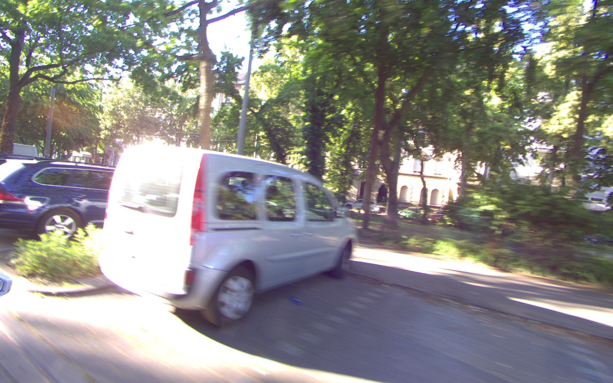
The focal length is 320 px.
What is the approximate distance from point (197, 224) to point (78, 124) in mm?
30877

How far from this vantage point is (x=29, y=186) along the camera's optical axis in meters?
5.52

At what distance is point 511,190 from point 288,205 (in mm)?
6955

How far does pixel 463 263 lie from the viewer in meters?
7.97

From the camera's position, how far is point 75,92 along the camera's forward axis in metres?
25.9

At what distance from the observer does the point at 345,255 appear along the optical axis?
5388mm

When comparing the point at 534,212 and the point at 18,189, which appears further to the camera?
the point at 534,212

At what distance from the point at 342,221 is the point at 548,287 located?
15.2 ft

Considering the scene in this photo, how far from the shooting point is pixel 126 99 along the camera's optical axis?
38554 mm

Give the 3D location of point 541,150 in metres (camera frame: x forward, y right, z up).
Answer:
(36.19, 26.77, 5.45)

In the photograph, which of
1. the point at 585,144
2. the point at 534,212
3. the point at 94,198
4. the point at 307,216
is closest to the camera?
the point at 307,216

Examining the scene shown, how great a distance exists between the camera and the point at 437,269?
683 centimetres

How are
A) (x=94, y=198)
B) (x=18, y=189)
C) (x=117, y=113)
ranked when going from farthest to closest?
(x=117, y=113) → (x=94, y=198) → (x=18, y=189)

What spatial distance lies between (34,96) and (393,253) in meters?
30.5

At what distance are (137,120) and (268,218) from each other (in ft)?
134

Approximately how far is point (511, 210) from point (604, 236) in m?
1.83

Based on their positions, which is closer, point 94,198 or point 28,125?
point 94,198

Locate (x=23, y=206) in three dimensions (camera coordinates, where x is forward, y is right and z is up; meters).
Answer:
(5.39, -4.86, -0.10)

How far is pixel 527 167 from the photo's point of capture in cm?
3741

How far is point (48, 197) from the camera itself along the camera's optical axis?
5.69 meters

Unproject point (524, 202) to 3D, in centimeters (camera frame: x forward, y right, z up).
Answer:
(779, 535, -5)

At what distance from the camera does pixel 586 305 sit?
5413 mm

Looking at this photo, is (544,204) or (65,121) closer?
(544,204)
